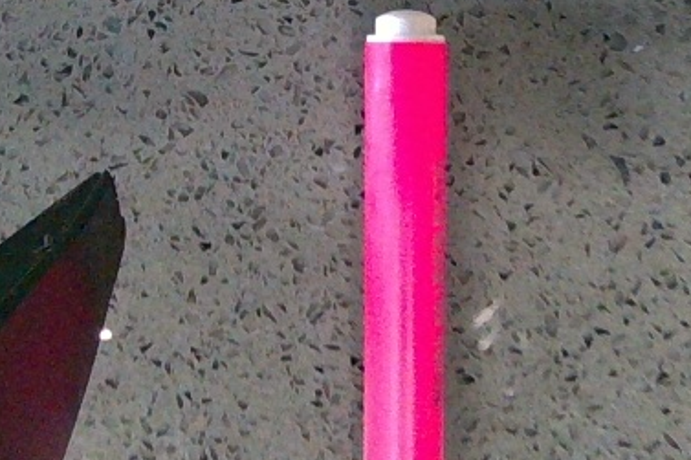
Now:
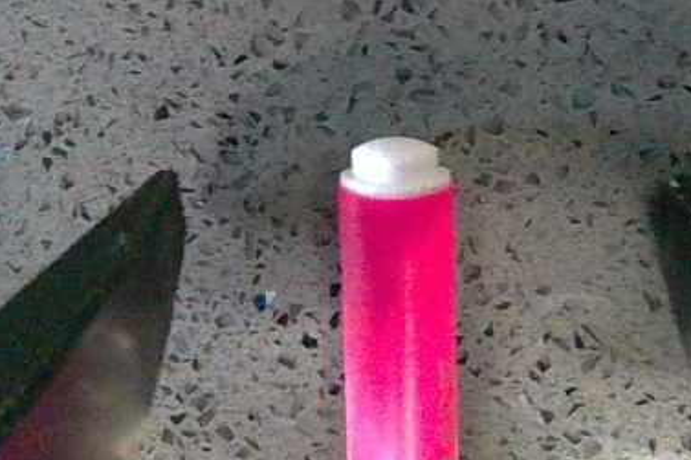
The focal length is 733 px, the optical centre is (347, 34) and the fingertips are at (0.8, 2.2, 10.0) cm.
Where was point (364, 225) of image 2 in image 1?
[381, 66]
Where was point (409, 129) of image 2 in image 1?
[416, 11]
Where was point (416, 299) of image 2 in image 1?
[416, 120]
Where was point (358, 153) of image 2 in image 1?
[379, 19]
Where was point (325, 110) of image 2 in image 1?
out of view
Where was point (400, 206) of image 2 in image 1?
[408, 51]
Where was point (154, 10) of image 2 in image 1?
out of view
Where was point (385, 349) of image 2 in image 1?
[393, 161]
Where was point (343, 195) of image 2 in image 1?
[367, 48]
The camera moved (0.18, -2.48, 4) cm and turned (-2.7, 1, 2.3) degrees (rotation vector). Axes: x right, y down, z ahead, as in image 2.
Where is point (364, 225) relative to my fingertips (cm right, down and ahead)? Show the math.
In image 1: (381, 66)
Lens distortion: small
Corrected for the turn = (381, 66) rotated by (2.7, -1, -2.3) degrees = (369, 30)
Disparity in y = 30 - 225 = -195 px
Pixels from centre = 30 - 34 = -4 px
Depth = (focal length * move down - pixels from centre * move ahead) / disparity = (733 * (-2.48) - (-4) * 4) / (-195) = (-1817.84 - (-16)) / (-195) = -1801.84 / (-195) = 9.2 cm
Right of the camera = (x - centre x) * depth / focal length = (364 - 347) * 9.2 / 733 = 0.2 cm
Down from the camera = (y - centre y) * depth / focal length = (225 - 34) * 9.2 / 733 = 2.4 cm
From the fingertips = (right, down, depth) - fingertips = (0.2, 2.4, 9.2) - (0.8, 2.2, 10.0) = (-0.6, 0.2, -0.8) cm
Is that point where the fingertips would close? yes
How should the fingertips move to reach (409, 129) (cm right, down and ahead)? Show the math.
In image 1: (416, 11)
Lens distortion: small
Corrected for the turn = (416, 11) rotated by (2.7, -1, -2.3) degrees = (402, -26)
Disparity in y = -26 - 129 = -155 px
Pixels from centre = -26 - 34 = -60 px
Depth = (focal length * move down - pixels from centre * move ahead) / disparity = (733 * (-2.48) - (-60) * 4) / (-155) = (-1817.84 - (-240)) / (-155) = -1577.84 / (-155) = 10.2 cm
Right of the camera = (x - centre x) * depth / focal length = (409 - 347) * 10.2 / 733 = 0.9 cm
Down from the camera = (y - centre y) * depth / focal length = (129 - 34) * 10.2 / 733 = 1.3 cm
From the fingertips = (right, down, depth) - fingertips = (0.9, 1.3, 10.2) - (0.8, 2.2, 10.0) = (0.1, -0.9, 0.2) cm
Is that point where the fingertips would close? maybe
